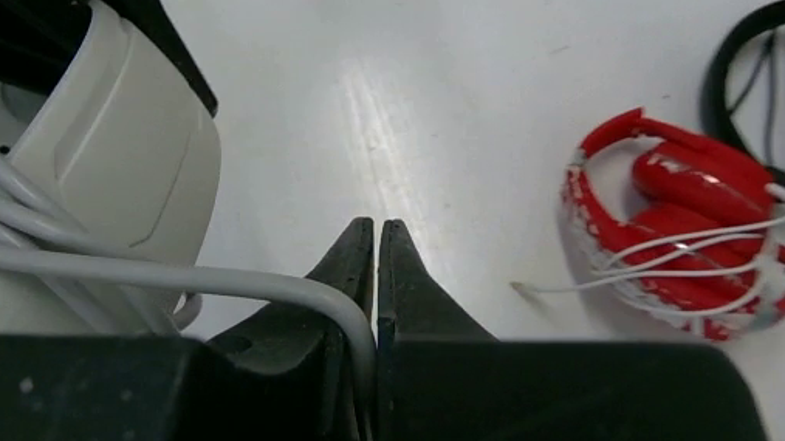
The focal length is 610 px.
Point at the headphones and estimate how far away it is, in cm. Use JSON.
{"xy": [695, 260], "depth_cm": 34.1}
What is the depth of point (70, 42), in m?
0.17
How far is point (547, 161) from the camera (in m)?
0.45
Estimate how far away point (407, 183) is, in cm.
44.5
